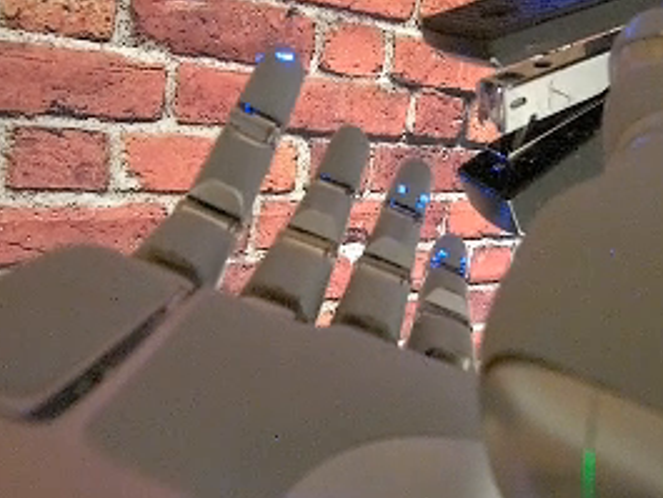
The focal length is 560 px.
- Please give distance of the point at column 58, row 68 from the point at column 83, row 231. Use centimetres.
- About 14.3 cm.
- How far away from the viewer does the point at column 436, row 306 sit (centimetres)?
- About 14.2 cm.
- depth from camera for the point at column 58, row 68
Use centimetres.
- About 52.9 cm.
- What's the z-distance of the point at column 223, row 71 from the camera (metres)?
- About 0.588 m.
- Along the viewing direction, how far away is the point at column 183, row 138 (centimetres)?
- About 59.3 cm.
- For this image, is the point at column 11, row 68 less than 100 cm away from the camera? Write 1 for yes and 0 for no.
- 1
